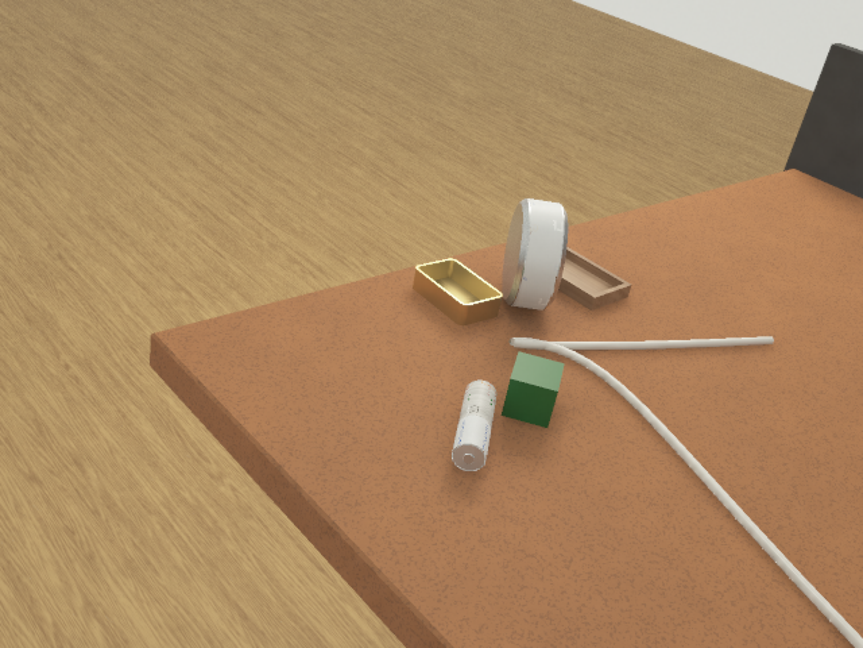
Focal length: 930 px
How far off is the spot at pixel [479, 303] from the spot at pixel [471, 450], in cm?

around 17.8 centimetres

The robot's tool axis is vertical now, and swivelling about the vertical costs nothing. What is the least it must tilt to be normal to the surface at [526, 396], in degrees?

around 90 deg

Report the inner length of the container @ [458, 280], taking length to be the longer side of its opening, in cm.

around 6.2 centimetres

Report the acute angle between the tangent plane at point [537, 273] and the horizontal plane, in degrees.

around 83 deg

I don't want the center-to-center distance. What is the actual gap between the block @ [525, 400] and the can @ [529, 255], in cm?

around 8.5 centimetres

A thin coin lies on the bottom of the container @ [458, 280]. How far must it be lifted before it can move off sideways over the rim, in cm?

around 1.7 centimetres

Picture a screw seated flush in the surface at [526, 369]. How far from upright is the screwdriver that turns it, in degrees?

around 0 deg

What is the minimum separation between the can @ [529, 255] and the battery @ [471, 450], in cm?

around 11.7 centimetres

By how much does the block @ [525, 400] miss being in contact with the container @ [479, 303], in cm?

around 8.0 centimetres

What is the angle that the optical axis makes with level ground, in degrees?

around 31 deg

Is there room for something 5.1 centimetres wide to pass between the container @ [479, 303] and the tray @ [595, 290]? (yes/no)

yes

